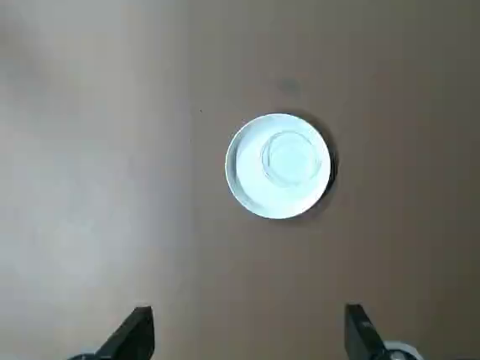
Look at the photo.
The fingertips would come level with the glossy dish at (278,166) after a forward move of 437 millimetres.
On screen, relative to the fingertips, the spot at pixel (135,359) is lower.
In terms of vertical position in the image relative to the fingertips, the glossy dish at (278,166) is further up.
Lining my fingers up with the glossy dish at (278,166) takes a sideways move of 22 millimetres right.
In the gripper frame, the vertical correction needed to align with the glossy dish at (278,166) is 54 millimetres up.
